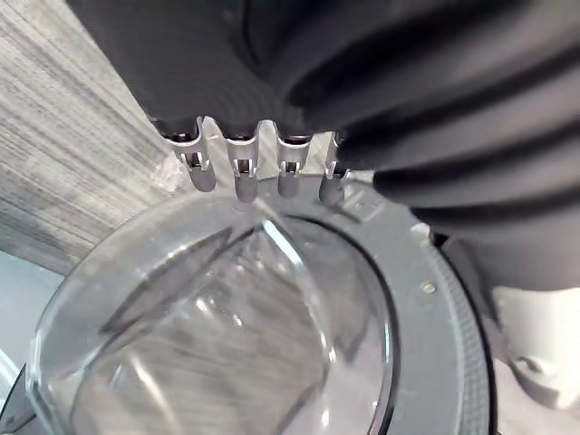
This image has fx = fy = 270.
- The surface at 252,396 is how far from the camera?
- 197 millimeters
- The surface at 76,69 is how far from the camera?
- 459 millimeters
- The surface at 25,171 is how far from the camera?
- 498 millimeters
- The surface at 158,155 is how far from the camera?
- 591 millimeters
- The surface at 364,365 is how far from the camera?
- 195 millimeters
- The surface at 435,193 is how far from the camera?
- 64 millimeters
